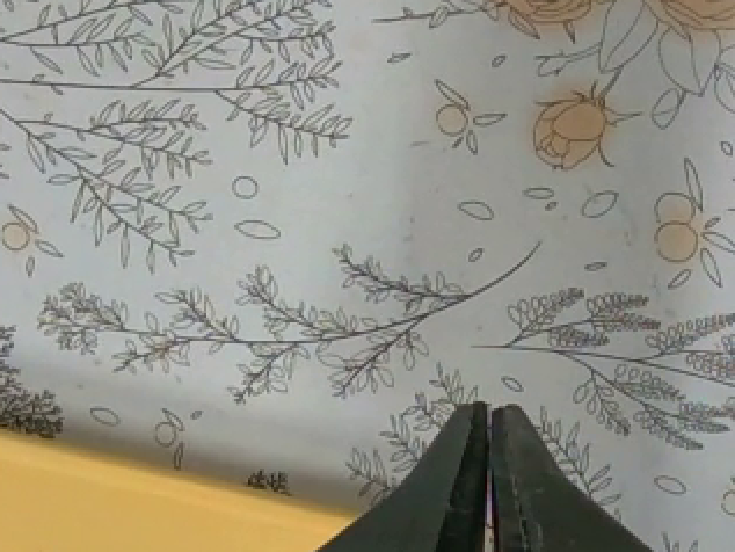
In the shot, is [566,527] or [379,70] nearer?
[566,527]

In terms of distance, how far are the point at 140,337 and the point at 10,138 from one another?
0.061 m

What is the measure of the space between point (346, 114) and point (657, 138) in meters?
0.078

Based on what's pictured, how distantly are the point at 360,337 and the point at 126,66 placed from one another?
9.2 cm

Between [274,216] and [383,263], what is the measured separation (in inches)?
1.19

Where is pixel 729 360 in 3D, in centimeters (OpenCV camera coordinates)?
(9.0, 2.1, 21.6)

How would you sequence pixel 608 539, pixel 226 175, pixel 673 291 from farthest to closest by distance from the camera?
pixel 226 175 → pixel 673 291 → pixel 608 539

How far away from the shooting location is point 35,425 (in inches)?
9.78

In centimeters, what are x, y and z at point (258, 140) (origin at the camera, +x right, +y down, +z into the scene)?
(-2.7, -3.4, 23.8)

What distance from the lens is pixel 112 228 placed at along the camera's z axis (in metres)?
0.244

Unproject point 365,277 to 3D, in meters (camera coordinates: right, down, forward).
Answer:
(0.000, 0.000, 0.233)

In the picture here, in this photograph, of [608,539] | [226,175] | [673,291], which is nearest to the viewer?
[608,539]

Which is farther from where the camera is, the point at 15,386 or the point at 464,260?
the point at 15,386

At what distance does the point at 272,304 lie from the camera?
237 mm

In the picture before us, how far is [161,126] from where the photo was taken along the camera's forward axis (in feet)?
0.794

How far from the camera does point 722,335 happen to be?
21.7cm

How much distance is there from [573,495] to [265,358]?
0.146m

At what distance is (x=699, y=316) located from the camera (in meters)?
0.218

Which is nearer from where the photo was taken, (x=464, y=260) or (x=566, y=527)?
(x=566, y=527)

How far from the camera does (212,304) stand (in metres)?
0.240

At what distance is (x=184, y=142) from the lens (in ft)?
0.791

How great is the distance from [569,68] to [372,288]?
7.4 centimetres

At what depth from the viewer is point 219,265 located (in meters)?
0.239
